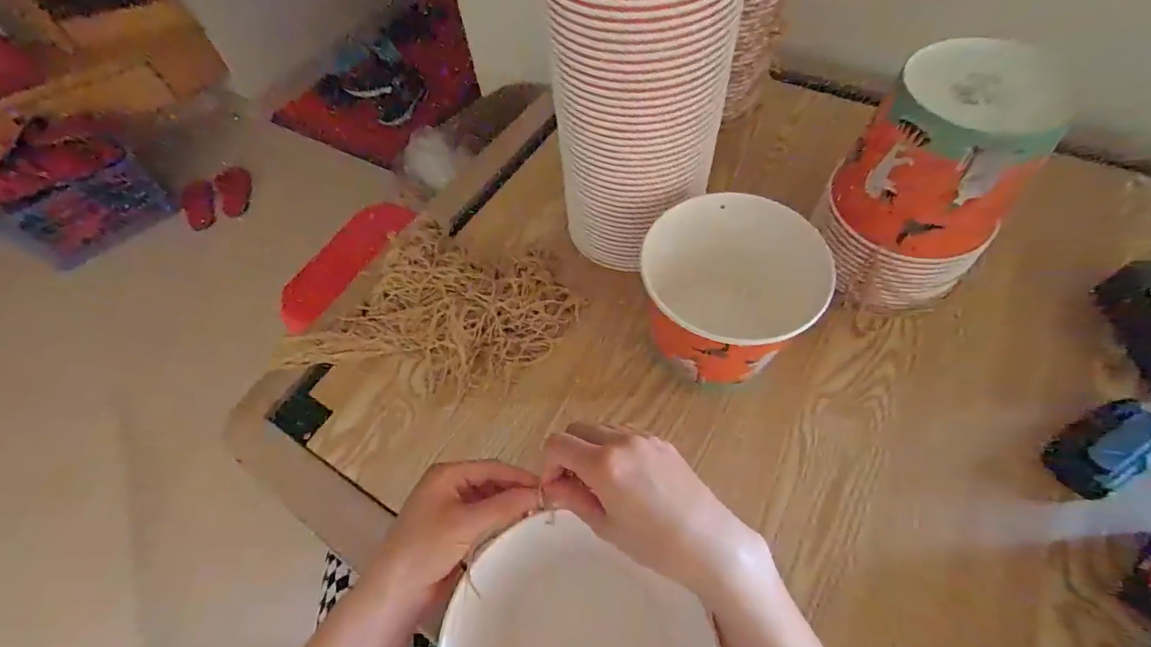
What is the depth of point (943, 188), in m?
0.406
